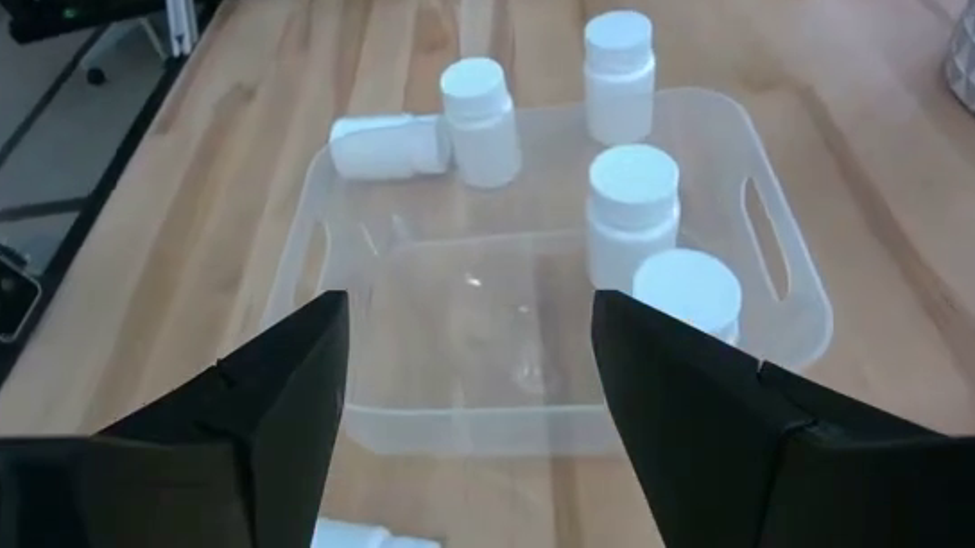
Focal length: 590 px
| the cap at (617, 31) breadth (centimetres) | 3 |
